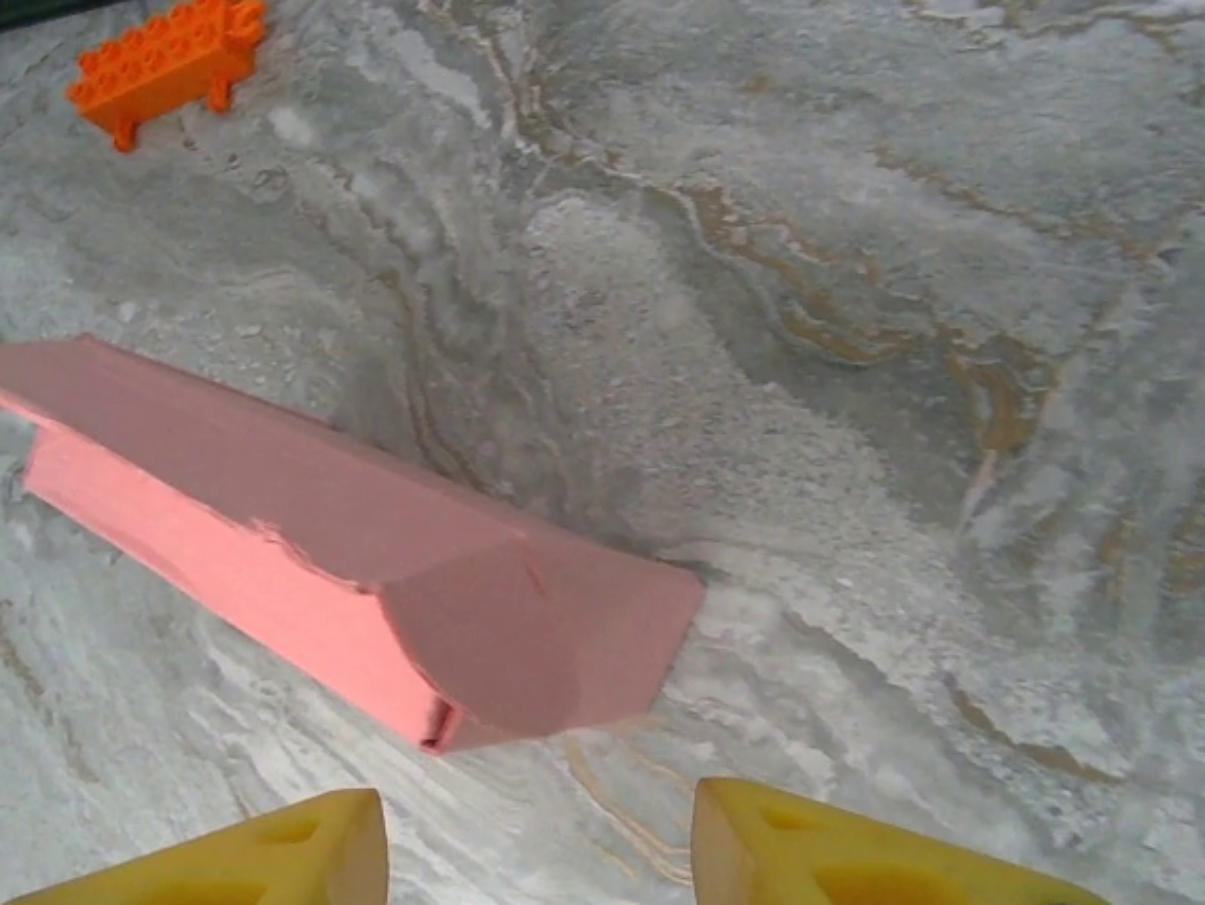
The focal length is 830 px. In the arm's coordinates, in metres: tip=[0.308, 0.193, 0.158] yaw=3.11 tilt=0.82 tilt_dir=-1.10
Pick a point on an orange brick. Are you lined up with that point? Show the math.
Orange brick: pixel (170, 64)
Going straight down, the gripper lands at: (790, 763)
Error right in the image ≈ -0.234 m
Error up in the image ≈ 0.300 m
Image right, in the arm's axes = (cos(yaw), sin(yaw)) = (cos(3.11), sin(3.11)) = (-1.000, 0.032)
Image up, in the arm's axes = (-sin(yaw), cos(yaw)) = (-0.032, -1.000)
Move = error right × image right + error up × image up = -0.234 × (-1.000, 0.032) + 0.300 × (-0.032, -1.000) = (0.224, -0.307) m
New position = tip + move = (0.308, 0.193) + (0.224, -0.307) = (0.532, -0.114) m
Length of the move = √(0.224² + (-0.307)²) = 0.380 m
Lined up (within 0.02 m)? 0.380 ≥ 0.02, so no
